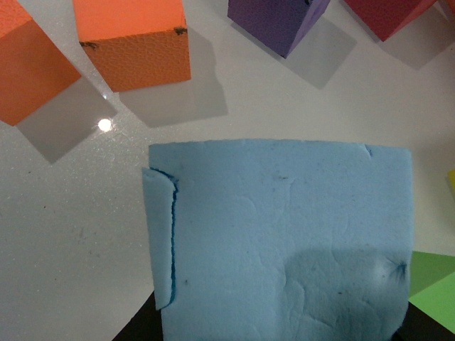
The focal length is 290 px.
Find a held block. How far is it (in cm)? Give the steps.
Position in the image: (284, 234)
Edges: (148, 240), (413, 240)
Size in pixels = 413 - 148 = 265 px
Physical size: about 5.8 cm
Distance from the camera = focal length * physical size / size in pixels = 290 * 5.8 / 265 = 6.3 cm
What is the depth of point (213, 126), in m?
0.215
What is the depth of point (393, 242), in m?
0.061
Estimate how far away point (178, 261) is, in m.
0.060
